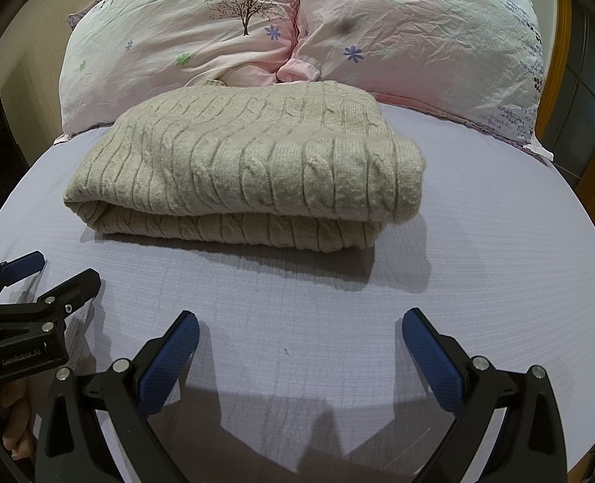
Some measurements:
Prompt: Determine whether the spot at <447, 130> is positioned farther from the camera than the spot at <319, 358>.
Response: Yes.

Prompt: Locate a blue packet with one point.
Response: Not visible.

Prompt: Can you tell how far the spot at <276, 50> is from the camera, in inches? Digits only.
Response: 10.3

